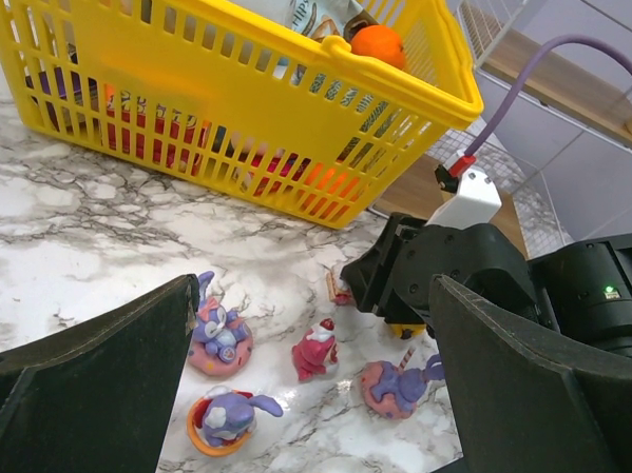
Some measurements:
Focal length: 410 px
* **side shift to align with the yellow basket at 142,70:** left by 15.9 cm
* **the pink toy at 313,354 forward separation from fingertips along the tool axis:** 7.6 cm
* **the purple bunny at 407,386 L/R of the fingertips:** right
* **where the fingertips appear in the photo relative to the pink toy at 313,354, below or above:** above
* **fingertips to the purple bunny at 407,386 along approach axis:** 6.0 cm
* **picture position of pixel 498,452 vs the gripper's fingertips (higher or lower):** lower
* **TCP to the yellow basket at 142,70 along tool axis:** 26.2 cm
